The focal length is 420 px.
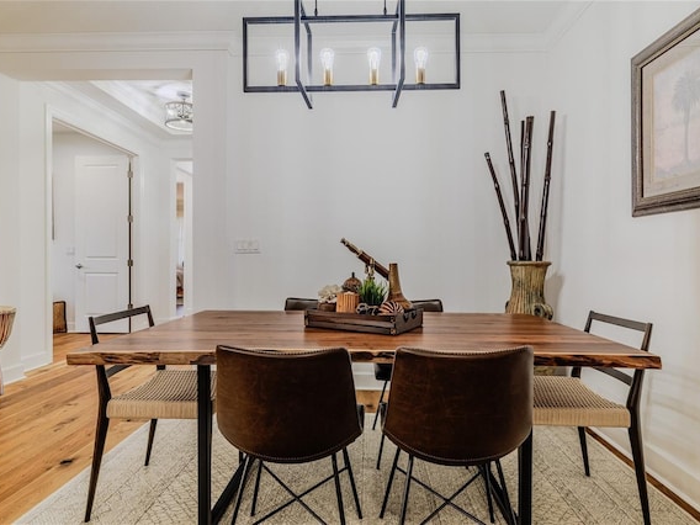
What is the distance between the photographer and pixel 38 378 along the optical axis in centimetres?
339

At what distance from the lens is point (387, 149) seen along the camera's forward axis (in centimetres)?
315

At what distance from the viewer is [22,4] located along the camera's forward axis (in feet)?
9.19

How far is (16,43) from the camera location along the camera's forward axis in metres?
3.19

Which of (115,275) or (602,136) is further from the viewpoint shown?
(115,275)

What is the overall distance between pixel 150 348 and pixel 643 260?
219cm

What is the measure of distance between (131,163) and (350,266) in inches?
145

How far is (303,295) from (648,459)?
2.27 metres

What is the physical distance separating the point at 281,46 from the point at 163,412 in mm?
2660

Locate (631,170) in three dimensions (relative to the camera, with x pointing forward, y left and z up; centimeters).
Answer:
(209, -143, 47)

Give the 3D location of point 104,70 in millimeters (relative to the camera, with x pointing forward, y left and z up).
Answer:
(3200, 1877, 1464)

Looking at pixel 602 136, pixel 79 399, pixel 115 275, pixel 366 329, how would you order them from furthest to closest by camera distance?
pixel 115 275
pixel 79 399
pixel 602 136
pixel 366 329

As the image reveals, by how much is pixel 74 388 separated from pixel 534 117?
13.0ft

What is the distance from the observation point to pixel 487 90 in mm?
3094

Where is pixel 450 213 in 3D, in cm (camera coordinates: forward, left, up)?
(311, -76, 37)

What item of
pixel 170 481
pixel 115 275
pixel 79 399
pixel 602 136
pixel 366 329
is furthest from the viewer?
pixel 115 275

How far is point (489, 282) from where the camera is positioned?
310 centimetres

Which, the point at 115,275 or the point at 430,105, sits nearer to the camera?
the point at 430,105

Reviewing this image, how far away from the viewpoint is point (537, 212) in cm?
303

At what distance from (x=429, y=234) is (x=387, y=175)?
0.55 m

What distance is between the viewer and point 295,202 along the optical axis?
319 centimetres

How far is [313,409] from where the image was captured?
1180 mm
